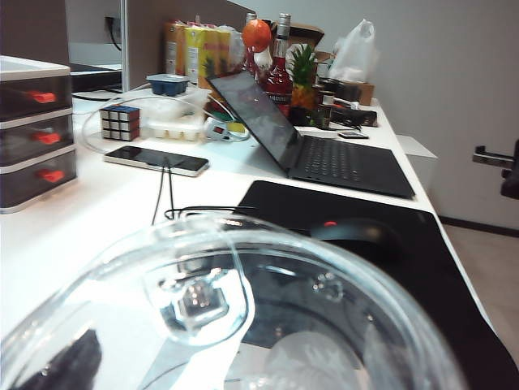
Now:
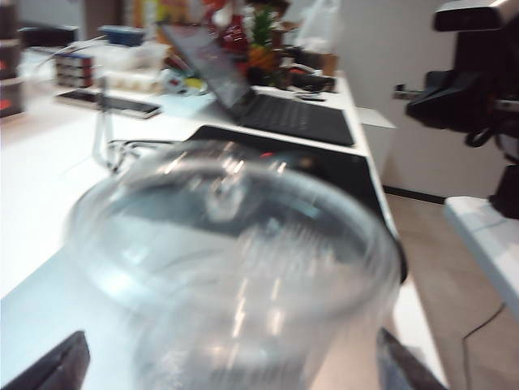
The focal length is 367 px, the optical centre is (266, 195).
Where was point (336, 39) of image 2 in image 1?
[371, 68]
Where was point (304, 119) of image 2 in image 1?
[355, 166]
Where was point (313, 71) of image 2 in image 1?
[350, 104]
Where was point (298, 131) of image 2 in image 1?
[353, 182]
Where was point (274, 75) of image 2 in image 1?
[315, 115]
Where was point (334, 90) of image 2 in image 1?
[375, 124]
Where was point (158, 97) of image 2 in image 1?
[203, 147]
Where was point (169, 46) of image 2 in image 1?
[211, 91]
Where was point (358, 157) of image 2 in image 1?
[423, 213]
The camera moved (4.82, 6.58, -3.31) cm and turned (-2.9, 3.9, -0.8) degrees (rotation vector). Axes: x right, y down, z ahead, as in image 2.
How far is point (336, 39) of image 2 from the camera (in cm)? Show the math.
Match in image 1: (371, 68)
Lens distortion: small
Without the rotation = (371, 68) rotated by (2.9, -3.9, 0.8) degrees = (348, 51)
Shift in x = 348 - 336 = 12 px
Pixels from centre = 348 - 266 = 82 px
Depth = (focal length · move right - pixels from centre · move ahead) / shift = (367 · 4.82 - 82 · (-3.31)) / 12 = (1768.94 - (-271.42)) / 12 = 2040.36 / 12 = 170.0 cm
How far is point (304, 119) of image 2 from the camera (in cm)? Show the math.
Match in image 1: (355, 166)
Lens distortion: small
Without the rotation = (355, 166) rotated by (2.9, -3.9, 0.8) degrees = (330, 149)
Shift in y = 149 - 119 = 30 px
Pixels from centre = 149 - 195 = -46 px
Depth = (focal length · move down - pixels from centre · move ahead) / shift = (367 · 6.58 - (-46) · (-3.31)) / 30 = (2414.86 - 152.26) / 30 = 2262.6 / 30 = 75.4 cm
